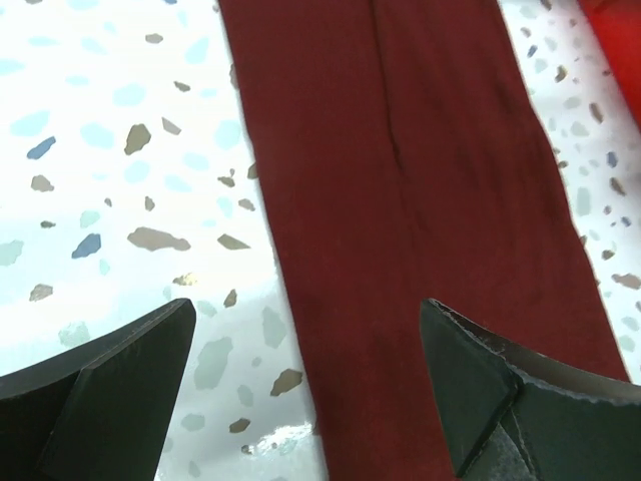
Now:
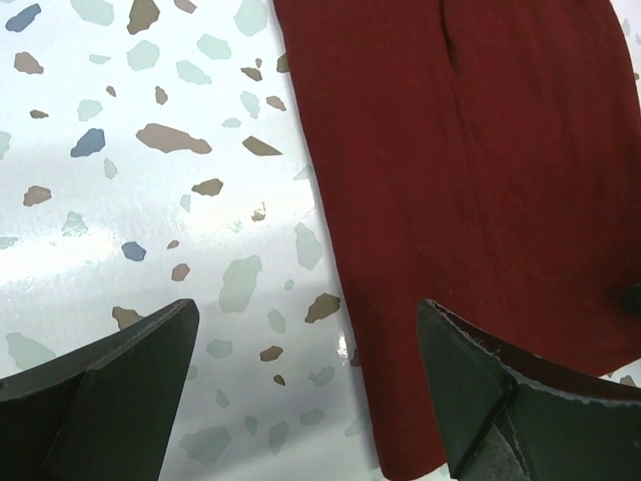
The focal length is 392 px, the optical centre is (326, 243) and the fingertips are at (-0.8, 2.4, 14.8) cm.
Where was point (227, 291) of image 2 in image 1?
[202, 369]
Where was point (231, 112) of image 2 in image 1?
[208, 214]
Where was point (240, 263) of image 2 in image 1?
[214, 344]
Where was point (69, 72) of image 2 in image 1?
[74, 187]
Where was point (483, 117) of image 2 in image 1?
[426, 209]
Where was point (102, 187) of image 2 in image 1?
[96, 283]
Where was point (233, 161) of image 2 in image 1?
[209, 255]
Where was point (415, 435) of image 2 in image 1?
out of view
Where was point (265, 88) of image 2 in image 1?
[238, 193]
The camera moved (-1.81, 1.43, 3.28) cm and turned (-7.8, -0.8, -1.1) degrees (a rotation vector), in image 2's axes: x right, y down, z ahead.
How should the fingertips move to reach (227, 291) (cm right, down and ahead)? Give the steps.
In image 1: (202, 369)
Lens distortion: small
Corrected for the turn = (202, 369) rotated by (7.8, 0.8, 1.1) degrees = (210, 310)
Disparity in y = 310 - 291 = 19 px
Pixels from centre = 310 - 243 = 67 px
Depth = (focal length × move down - pixels from centre × move ahead) / disparity = (392 × 1.43 - 67 × 3.28) / 19 = (560.56 - 219.76) / 19 = 340.8 / 19 = 17.9 cm
Right of the camera = (x - centre x) × depth / focal length = (227 - 326) × 17.9 / 392 = -4.5 cm
Down from the camera = (y - centre y) × depth / focal length = (291 - 243) × 17.9 / 392 = 2.2 cm
Offset = (right, down, depth) - fingertips = (-4.5, 2.2, 17.9) - (-0.8, 2.4, 14.8) = (-3.7, -0.2, 3.1) cm
If I closed now, would that point be between the fingertips? no
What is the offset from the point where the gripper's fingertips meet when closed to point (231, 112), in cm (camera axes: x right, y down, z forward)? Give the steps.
In image 1: (208, 214)
Lens distortion: small
Corrected for the turn = (208, 214) rotated by (7.8, 0.8, 1.1) degrees = (213, 157)
Disparity in y = 157 - 112 = 45 px
Pixels from centre = 157 - 243 = -86 px
Depth = (focal length × move down - pixels from centre × move ahead) / disparity = (392 × 1.43 - (-86) × 3.28) / 45 = (560.56 - (-282.08)) / 45 = 842.64 / 45 = 18.7 cm
Right of the camera = (x - centre x) × depth / focal length = (231 - 326) × 18.7 / 392 = -4.5 cm
Down from the camera = (y - centre y) × depth / focal length = (112 - 243) × 18.7 / 392 = -6.2 cm
Offset = (right, down, depth) - fingertips = (-4.5, -6.2, 18.7) - (-0.8, 2.4, 14.8) = (-3.7, -8.6, 3.9) cm
If I closed now, would that point be between the fingertips? no
